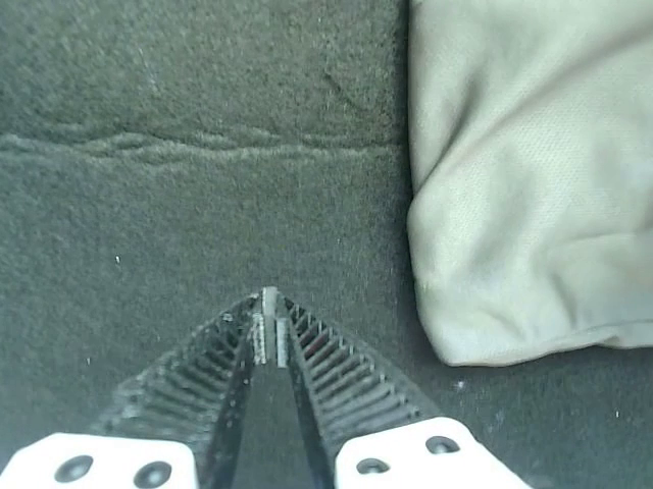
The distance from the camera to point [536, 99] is 18.4 cm.
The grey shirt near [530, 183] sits 18.9 cm from the camera.
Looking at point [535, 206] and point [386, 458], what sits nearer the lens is point [386, 458].
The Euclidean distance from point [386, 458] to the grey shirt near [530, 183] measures 14.9 cm.
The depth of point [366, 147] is 19.4 cm.
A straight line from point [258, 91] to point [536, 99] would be 11.0 cm long.
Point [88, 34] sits 18.2 cm from the camera.
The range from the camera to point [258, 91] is 18.8 cm.
